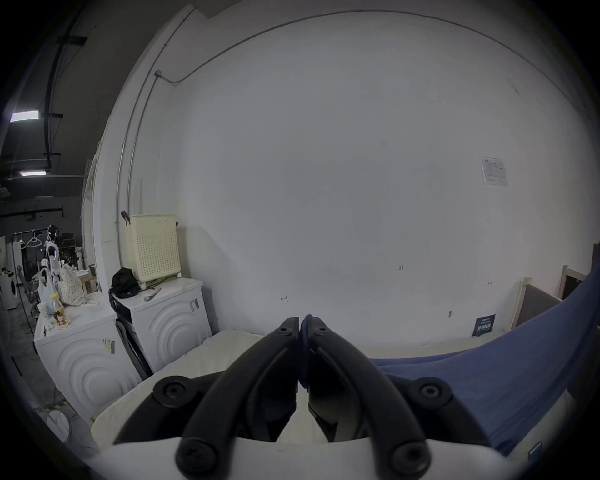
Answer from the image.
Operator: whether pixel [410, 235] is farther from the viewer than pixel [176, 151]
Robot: No
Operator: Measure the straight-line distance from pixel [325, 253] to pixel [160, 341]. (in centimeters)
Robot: 109.8 centimeters
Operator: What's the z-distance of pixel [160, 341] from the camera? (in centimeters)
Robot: 70.6 centimeters
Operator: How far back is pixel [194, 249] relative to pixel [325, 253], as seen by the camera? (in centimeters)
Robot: 35.3 centimeters
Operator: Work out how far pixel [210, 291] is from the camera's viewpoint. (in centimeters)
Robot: 125.2 centimeters
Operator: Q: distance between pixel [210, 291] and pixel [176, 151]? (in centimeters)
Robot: 135.1 centimeters
